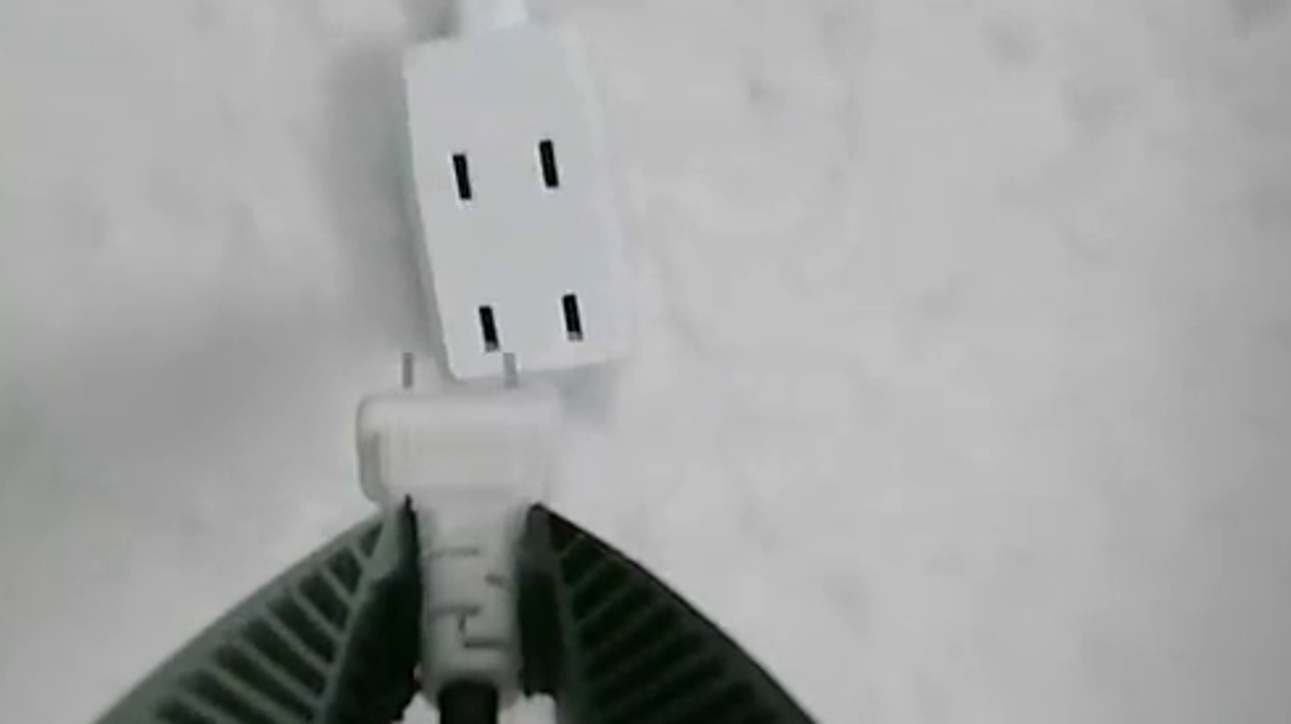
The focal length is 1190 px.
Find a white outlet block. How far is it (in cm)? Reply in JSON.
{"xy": [515, 227], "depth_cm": 17.4}
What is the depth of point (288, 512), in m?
0.204
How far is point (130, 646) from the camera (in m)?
0.216
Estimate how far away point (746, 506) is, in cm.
20.1
